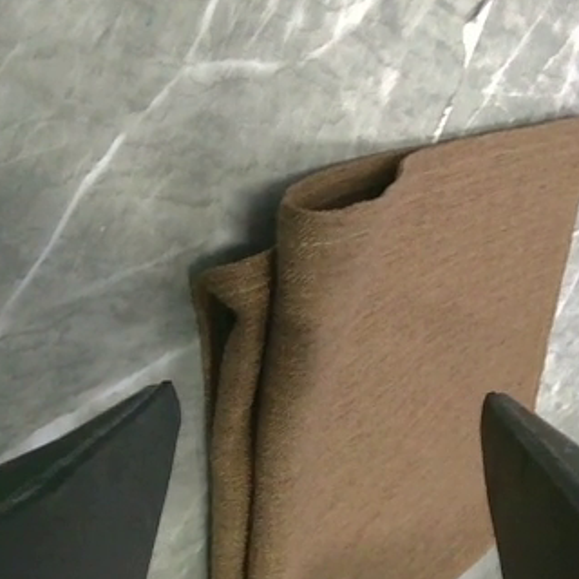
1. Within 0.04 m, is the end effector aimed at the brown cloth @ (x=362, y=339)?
No
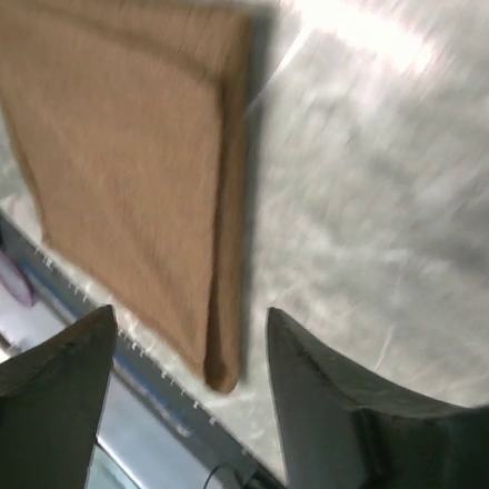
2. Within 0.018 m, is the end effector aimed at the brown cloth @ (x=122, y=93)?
No
